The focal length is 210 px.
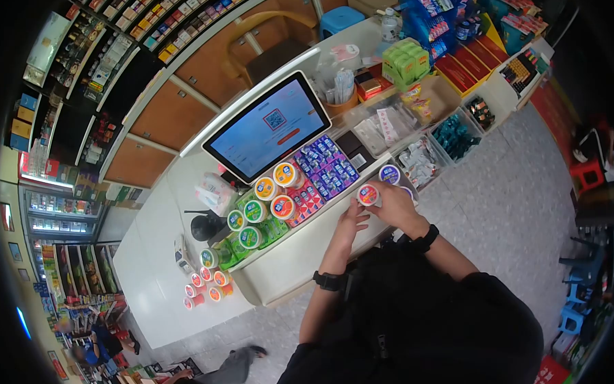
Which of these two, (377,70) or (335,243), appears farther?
(377,70)

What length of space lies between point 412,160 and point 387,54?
1.145 feet

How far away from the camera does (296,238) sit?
612mm

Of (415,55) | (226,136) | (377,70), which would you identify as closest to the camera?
(226,136)

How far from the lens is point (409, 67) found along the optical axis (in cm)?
44.8

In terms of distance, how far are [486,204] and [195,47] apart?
2.435 meters

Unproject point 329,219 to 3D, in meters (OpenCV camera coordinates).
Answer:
(0.062, 0.077, 0.587)

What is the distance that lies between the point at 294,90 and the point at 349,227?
0.297 m

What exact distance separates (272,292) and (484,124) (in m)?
1.112

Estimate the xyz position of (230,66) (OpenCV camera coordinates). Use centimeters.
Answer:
(-55.3, -88.1, 122.5)

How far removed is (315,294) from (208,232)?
44.3 cm

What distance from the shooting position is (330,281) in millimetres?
402

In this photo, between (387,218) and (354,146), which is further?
(354,146)

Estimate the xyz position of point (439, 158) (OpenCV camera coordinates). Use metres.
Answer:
(0.460, -0.119, 0.624)

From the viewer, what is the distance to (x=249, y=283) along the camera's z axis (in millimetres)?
648

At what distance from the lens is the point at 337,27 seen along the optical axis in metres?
1.162

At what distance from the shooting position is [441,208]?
4.227ft

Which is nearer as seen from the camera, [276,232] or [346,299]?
[346,299]

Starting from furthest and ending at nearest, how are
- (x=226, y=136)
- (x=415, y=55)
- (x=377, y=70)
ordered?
(x=377, y=70) → (x=415, y=55) → (x=226, y=136)

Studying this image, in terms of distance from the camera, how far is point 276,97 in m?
0.380

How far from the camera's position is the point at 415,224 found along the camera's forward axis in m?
0.384

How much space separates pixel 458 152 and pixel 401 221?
448 millimetres

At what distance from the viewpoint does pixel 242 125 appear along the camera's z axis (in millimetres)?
390
